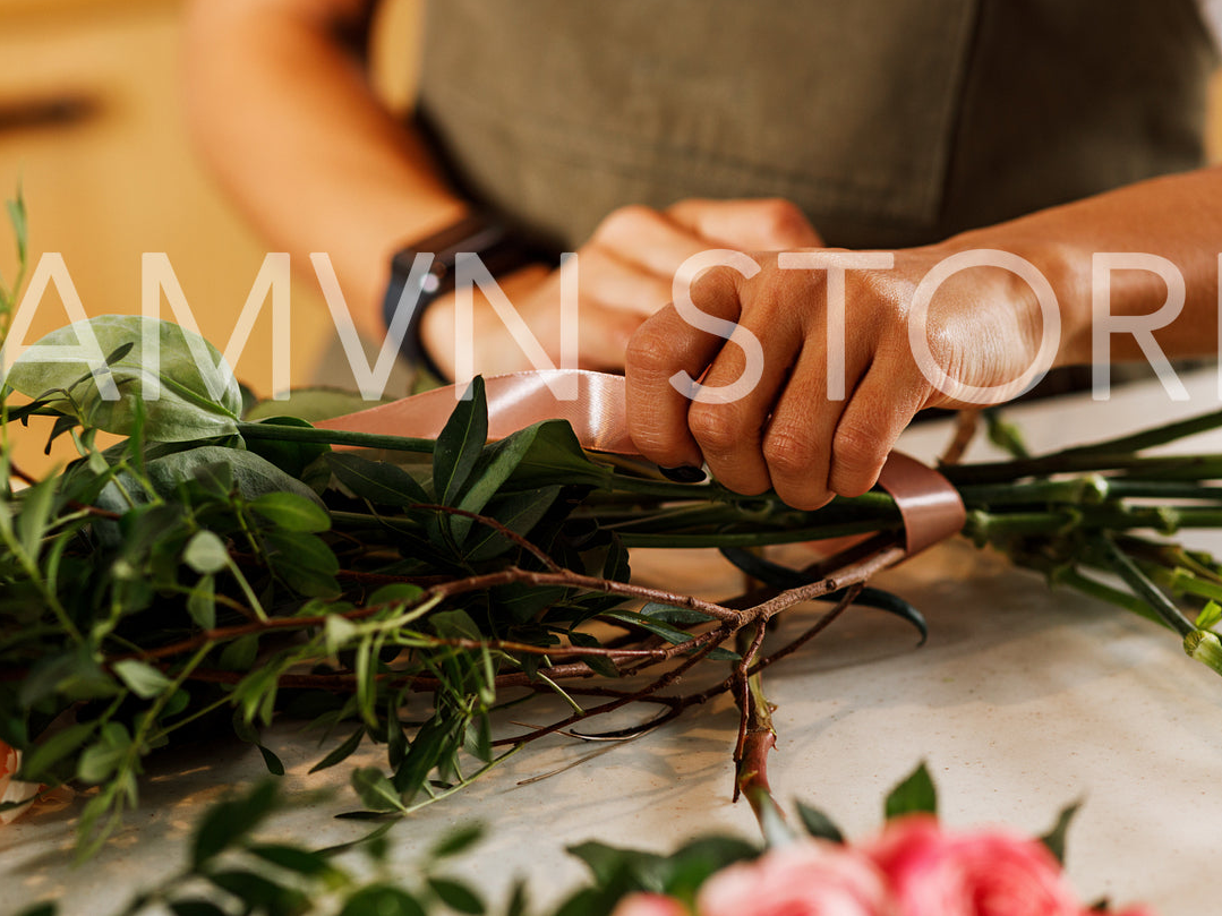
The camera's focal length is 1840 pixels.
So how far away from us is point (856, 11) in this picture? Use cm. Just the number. 82
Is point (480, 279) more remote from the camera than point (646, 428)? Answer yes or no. Yes
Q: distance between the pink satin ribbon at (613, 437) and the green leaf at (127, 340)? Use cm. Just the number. 14
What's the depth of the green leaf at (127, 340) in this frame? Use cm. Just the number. 51
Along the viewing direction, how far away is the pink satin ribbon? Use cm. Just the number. 56
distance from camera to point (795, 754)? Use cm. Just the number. 54
